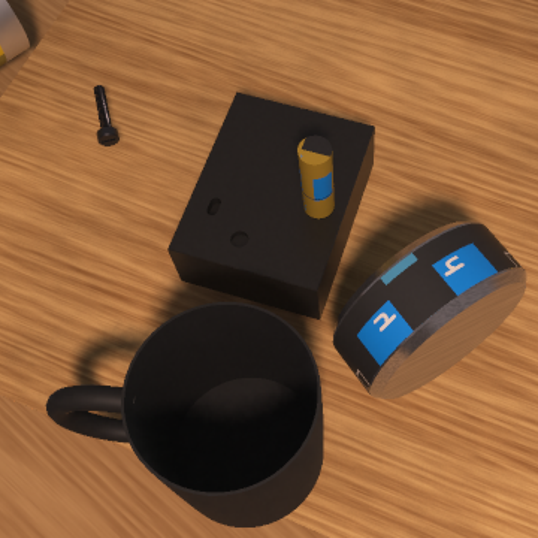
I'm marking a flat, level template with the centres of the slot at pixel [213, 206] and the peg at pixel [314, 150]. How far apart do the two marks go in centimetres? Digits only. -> 5.0
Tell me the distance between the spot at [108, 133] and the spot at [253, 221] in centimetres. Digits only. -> 10.9
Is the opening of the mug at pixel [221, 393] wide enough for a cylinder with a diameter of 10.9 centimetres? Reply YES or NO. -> NO
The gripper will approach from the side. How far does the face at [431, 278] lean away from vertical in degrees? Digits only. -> 84
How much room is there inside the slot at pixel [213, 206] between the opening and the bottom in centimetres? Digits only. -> 0.5
